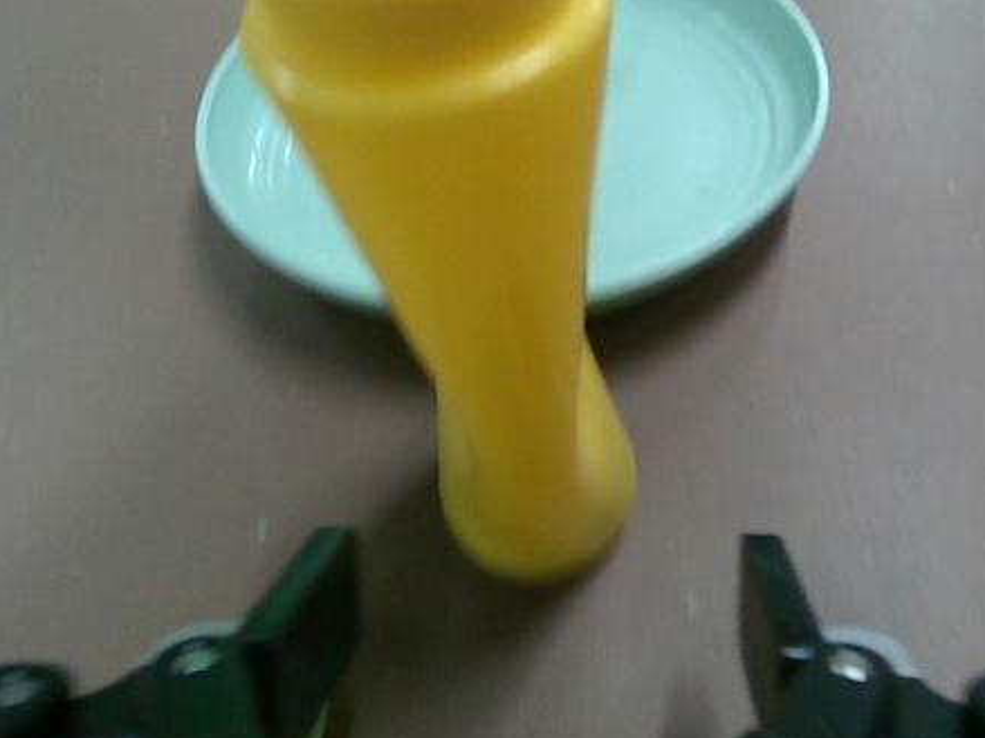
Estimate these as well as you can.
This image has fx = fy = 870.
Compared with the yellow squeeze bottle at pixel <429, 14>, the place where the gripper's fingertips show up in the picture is lower.
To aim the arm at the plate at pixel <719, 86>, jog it 0.049 meters to the right and 0.101 meters up.
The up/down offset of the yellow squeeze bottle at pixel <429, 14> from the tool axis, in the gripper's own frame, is 0.090 meters up.
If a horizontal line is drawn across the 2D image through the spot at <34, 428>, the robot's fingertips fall below it.
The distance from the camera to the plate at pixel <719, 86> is 0.298 meters.
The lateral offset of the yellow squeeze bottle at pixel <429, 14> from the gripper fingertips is 0.006 meters to the left.
